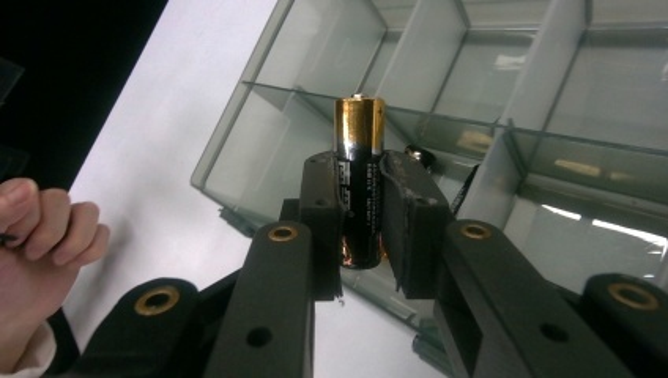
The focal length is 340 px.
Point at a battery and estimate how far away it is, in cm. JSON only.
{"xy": [358, 109], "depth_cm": 8.3}
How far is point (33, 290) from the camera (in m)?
0.256
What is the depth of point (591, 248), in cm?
11.2
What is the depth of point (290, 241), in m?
0.070
